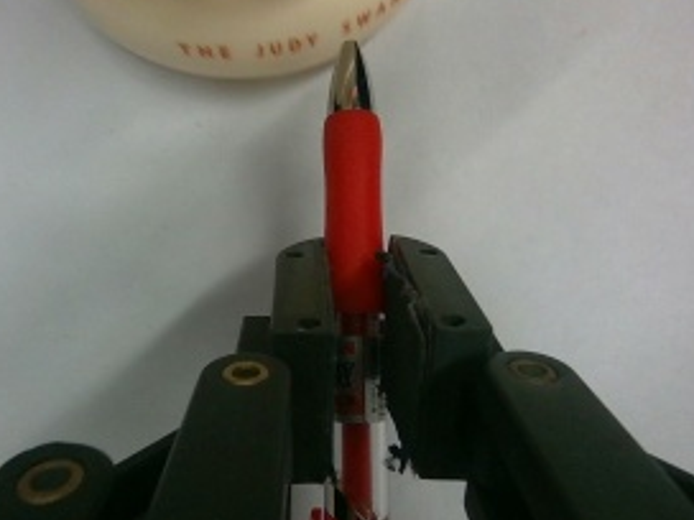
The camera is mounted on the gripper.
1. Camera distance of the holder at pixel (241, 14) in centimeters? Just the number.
11.7
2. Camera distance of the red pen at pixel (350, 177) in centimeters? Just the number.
9.3
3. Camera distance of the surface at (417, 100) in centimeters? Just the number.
14.8
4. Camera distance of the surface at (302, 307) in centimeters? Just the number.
7.9
